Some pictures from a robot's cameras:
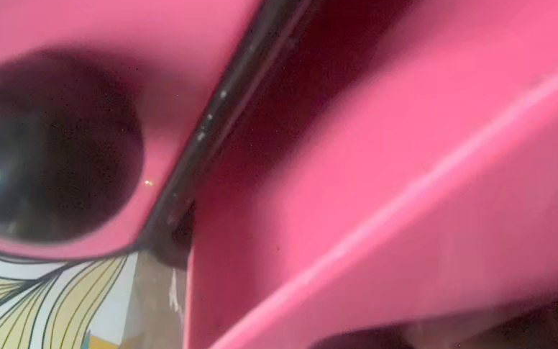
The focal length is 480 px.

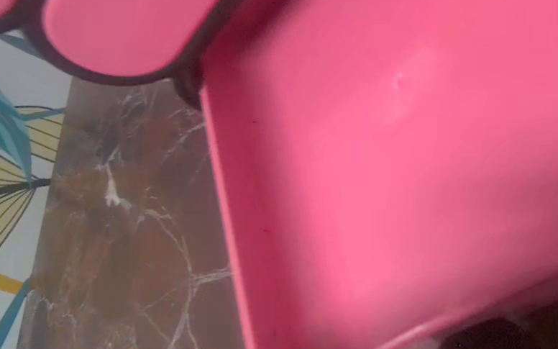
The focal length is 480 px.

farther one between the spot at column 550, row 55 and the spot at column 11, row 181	spot at column 11, row 181
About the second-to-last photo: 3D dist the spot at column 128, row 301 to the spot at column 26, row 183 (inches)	22.5
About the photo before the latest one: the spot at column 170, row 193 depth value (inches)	5.0
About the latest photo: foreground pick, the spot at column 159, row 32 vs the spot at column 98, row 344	spot at column 159, row 32
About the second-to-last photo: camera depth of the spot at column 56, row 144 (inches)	3.2
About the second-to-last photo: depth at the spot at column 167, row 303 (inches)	17.1
